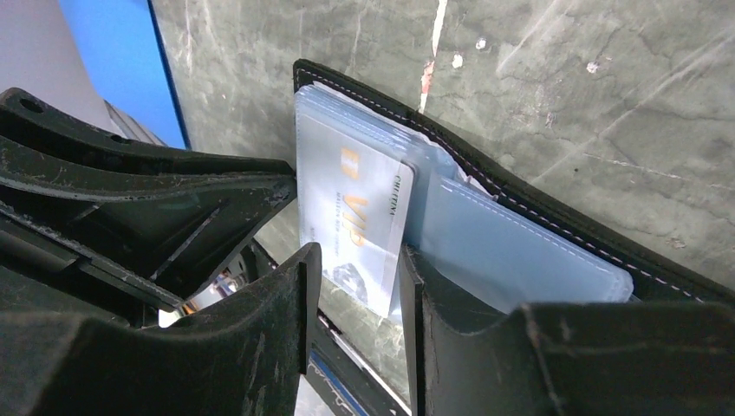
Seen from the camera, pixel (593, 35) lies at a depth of 3.2in.
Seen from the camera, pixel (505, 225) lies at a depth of 4.3in.
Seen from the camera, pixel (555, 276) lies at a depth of 4.1in.
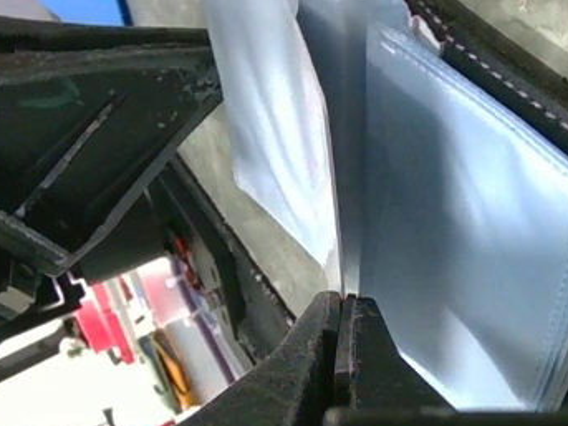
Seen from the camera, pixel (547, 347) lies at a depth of 4.6in.
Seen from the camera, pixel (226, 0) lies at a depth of 7.1in.
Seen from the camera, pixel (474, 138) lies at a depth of 4.5in.
